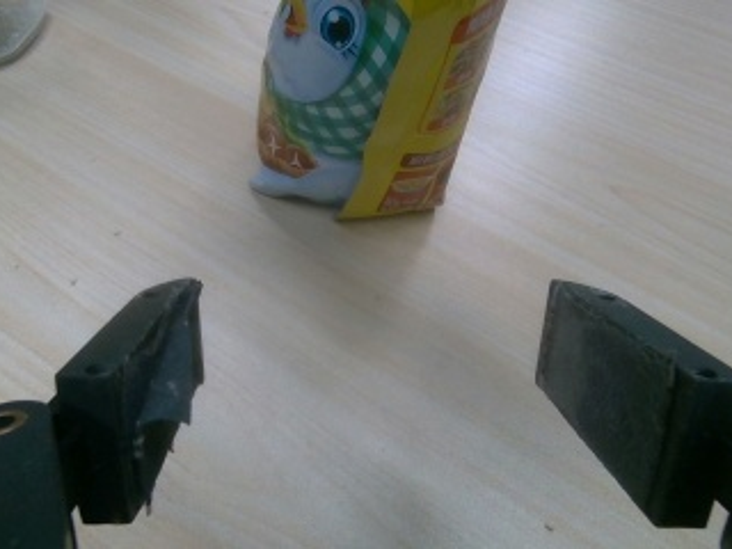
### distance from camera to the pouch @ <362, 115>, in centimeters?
14.1

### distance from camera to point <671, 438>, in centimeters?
7.1

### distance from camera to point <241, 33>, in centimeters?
26.8

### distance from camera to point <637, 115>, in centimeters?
27.3

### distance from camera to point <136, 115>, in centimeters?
21.3

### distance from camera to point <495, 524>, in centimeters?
13.5

